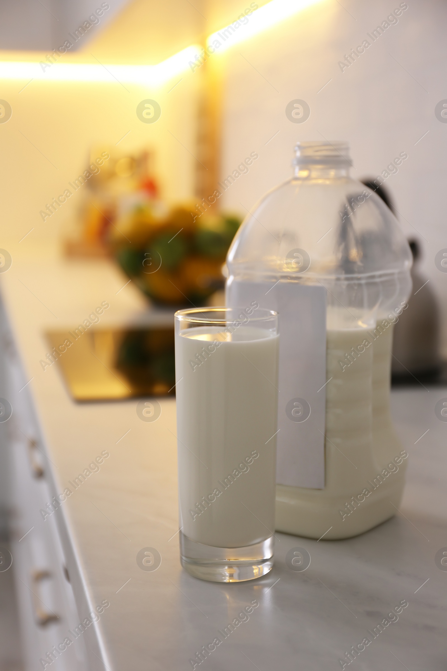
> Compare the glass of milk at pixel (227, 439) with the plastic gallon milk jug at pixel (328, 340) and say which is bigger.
the plastic gallon milk jug
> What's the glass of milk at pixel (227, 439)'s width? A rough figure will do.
58 millimeters
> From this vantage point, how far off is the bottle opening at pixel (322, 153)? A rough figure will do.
623 millimeters
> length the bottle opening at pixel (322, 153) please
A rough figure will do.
35 millimeters
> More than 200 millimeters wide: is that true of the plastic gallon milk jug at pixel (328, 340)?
no
